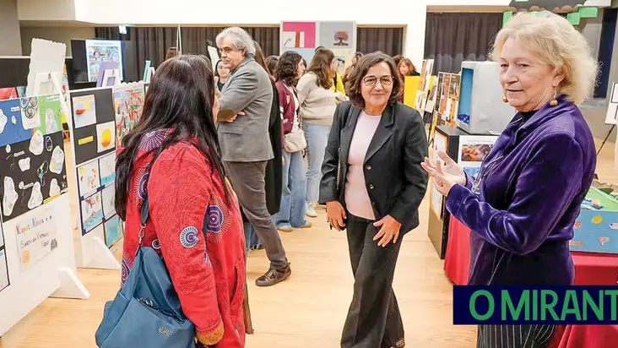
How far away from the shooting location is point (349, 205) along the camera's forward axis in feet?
7.07

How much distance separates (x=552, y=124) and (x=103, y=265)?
126 inches

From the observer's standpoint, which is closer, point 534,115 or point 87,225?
point 534,115

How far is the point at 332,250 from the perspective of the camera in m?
3.96

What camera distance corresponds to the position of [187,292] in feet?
4.20

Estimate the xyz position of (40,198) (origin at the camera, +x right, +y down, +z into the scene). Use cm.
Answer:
(-155, 14, 277)

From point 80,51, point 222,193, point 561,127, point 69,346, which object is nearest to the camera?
point 561,127

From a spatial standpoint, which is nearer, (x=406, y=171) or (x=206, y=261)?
(x=206, y=261)

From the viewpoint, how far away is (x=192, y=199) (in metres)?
1.26

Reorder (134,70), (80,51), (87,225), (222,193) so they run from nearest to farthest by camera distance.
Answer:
(222,193)
(87,225)
(80,51)
(134,70)

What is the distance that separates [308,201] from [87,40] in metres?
4.98

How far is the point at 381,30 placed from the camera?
32.3ft

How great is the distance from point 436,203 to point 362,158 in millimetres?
1981

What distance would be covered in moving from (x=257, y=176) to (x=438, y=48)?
8114mm

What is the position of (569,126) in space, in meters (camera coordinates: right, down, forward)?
(0.61, -0.11, 1.16)

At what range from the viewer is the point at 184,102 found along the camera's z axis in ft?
4.40

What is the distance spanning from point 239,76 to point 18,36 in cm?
851

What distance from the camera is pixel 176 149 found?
4.17ft

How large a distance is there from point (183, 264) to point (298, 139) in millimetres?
3006

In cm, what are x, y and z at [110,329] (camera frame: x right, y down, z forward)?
(-52, 41, 126)

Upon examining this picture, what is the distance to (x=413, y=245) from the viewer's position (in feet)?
13.3

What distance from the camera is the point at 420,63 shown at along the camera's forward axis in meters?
9.41

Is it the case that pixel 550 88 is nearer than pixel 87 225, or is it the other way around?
pixel 550 88
